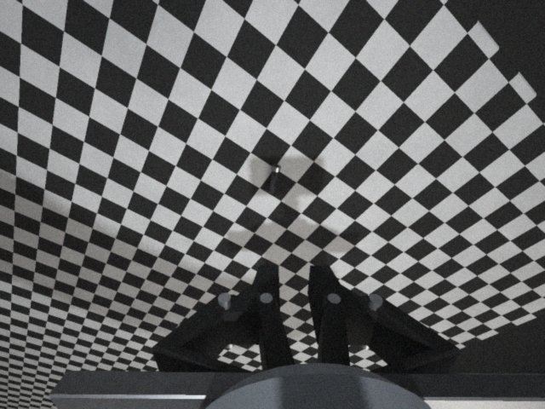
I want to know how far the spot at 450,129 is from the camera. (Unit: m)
0.199 m
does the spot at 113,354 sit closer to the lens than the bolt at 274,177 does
no
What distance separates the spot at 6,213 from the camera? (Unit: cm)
26.9 cm
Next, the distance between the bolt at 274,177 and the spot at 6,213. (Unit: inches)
13.0 in
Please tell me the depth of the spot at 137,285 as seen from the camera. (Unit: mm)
333 mm
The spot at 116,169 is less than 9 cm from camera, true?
no
